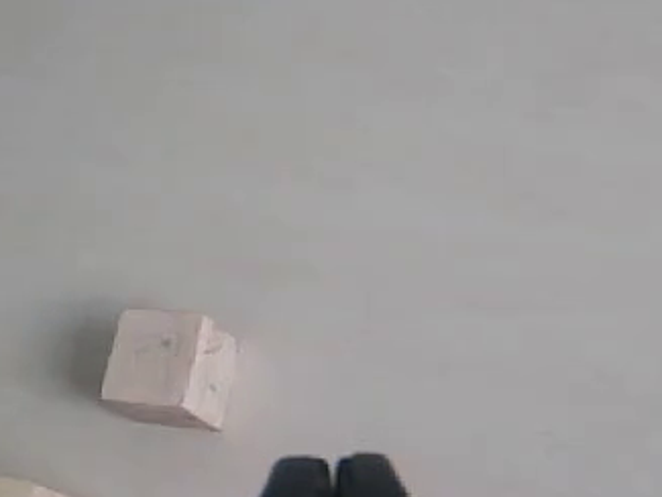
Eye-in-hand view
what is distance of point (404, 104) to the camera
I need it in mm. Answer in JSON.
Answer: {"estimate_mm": 472}
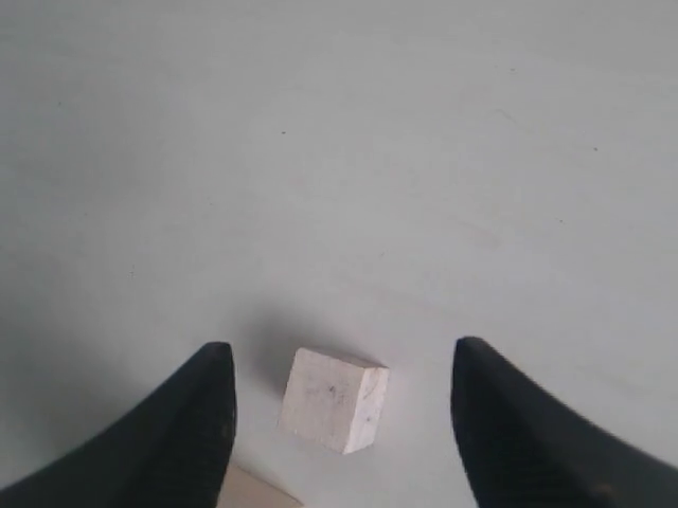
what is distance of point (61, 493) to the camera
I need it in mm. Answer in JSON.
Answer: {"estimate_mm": 64}
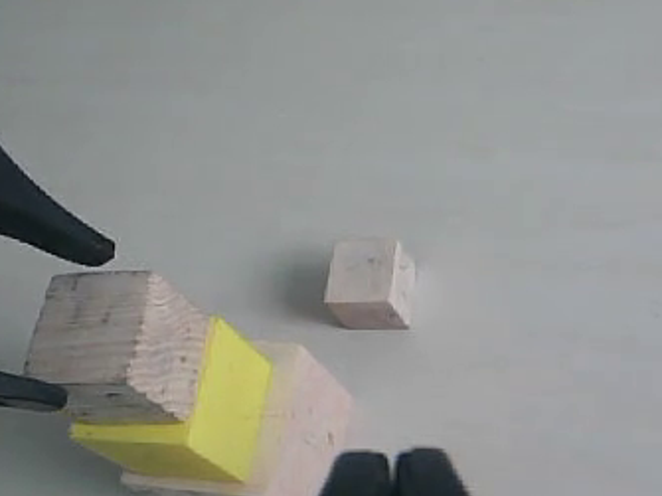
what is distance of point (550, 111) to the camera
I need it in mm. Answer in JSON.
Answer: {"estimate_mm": 598}
